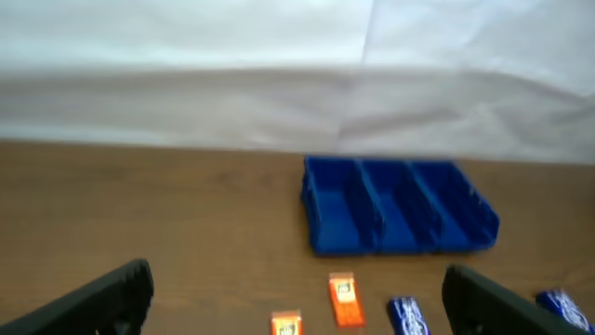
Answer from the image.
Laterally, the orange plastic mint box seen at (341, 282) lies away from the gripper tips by 0.056 m to the right.
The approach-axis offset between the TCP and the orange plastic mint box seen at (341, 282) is 0.241 m.
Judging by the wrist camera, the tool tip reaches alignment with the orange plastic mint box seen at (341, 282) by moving down.
